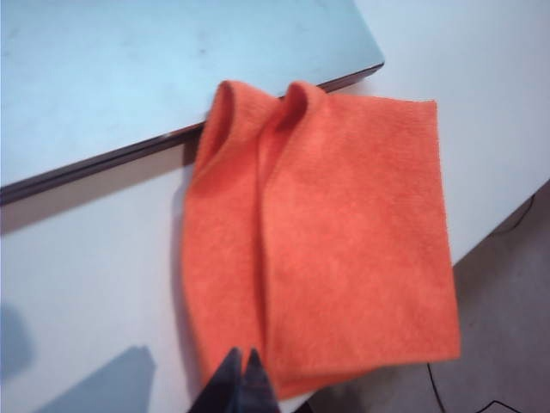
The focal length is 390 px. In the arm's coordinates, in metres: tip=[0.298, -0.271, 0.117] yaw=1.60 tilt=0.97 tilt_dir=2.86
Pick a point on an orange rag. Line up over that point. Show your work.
Orange rag: pixel (318, 267)
Going straight down, the gripper lands at: (176, 365)
Gap right in the image ≈ 0.060 m
Gap up in the image ≈ 0.045 m
Image right, in the arm's axes = (cos(yaw), sin(yaw)) = (cos(1.60), sin(1.60)) = (-0.029, 1.000)
Image up, in the arm's axes = (-sin(yaw), cos(yaw)) = (-1.000, -0.029)
Move = gap right × image right + gap up × image up = 0.060 × (-0.029, 1.000) + 0.045 × (-1.000, -0.029) = (-0.047, 0.059) m
New position = tip + move = (0.298, -0.271) + (-0.047, 0.059) = (0.251, -0.212) m
Distance to move = √((-0.047)² + 0.059²) = 0.075 m
Lined up to begin with (within 0.02 m)? 0.075 ≥ 0.02, so no
